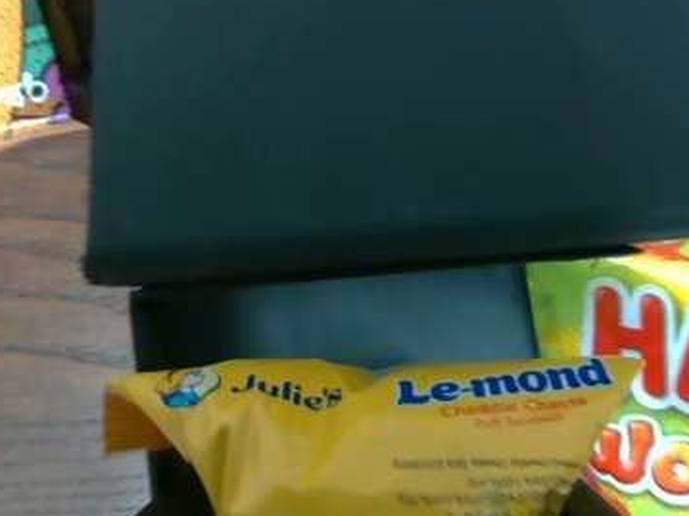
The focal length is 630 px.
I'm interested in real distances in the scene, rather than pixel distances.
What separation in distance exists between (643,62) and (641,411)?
3.00 inches

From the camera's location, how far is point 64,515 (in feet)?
0.564

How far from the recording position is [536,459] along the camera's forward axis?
73 millimetres

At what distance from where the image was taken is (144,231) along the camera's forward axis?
0.091m

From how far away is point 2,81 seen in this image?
137 mm

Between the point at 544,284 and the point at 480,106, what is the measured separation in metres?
0.064

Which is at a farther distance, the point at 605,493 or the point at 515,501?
the point at 605,493

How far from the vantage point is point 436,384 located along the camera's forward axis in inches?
3.11

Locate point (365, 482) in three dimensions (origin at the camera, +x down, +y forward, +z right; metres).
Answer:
(0.026, 0.073, 0.003)

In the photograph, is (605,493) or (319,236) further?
(605,493)

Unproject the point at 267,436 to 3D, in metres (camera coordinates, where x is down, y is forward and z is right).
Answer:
(0.022, 0.076, -0.009)

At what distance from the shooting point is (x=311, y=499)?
0.238ft

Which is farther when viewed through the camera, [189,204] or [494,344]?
[494,344]

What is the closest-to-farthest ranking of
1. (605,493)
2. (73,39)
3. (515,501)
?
(515,501)
(605,493)
(73,39)

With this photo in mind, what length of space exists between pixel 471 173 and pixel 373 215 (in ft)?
0.055

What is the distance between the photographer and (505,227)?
95 mm

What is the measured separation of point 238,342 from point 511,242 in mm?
89

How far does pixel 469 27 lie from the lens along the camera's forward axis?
10.0 centimetres

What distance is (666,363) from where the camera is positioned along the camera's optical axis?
135 millimetres

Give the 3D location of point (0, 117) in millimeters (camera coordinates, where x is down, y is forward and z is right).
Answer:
(-30, 139, -74)

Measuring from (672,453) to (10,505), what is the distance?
16.7cm

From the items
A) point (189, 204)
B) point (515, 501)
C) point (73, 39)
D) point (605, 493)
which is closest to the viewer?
point (515, 501)

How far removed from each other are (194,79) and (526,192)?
5.4cm
